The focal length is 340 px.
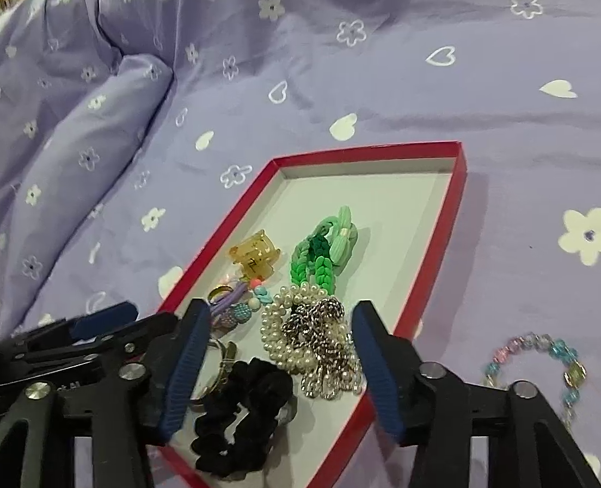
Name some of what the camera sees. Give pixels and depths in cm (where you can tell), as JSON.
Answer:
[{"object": "black scrunchie", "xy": [244, 406]}, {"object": "pastel bead bracelet", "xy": [537, 363]}, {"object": "red-rimmed tray", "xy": [432, 259], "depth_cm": 19.0}]

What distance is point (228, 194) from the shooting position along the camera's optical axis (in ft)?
1.26

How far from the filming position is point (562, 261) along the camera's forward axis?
157mm

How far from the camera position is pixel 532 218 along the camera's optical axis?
0.18 metres

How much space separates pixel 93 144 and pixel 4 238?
11.55 inches

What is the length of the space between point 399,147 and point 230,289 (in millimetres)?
183

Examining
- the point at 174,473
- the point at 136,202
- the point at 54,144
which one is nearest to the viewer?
the point at 174,473

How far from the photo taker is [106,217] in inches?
20.76

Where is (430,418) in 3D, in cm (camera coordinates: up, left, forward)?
(-4.1, -3.1, 6.6)

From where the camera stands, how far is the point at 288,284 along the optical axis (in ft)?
0.86

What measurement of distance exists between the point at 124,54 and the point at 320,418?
92.1cm

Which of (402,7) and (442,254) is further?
(402,7)

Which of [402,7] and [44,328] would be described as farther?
[402,7]

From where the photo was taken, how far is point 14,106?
1.756 ft

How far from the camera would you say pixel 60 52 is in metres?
0.61

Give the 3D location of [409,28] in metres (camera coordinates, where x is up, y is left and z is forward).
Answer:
(0.271, -0.145, 0.346)

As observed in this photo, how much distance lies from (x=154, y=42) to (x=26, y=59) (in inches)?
14.83

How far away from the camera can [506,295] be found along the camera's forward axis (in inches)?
6.63
